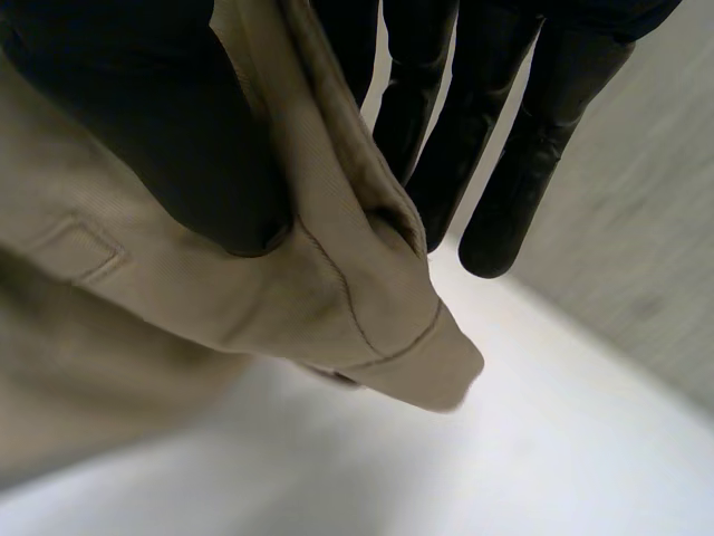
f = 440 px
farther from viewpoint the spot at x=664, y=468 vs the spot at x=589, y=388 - The spot at x=589, y=388.
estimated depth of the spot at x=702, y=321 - 494 mm.
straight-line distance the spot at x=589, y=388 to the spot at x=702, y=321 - 182 mm.
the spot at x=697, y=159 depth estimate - 487 mm.
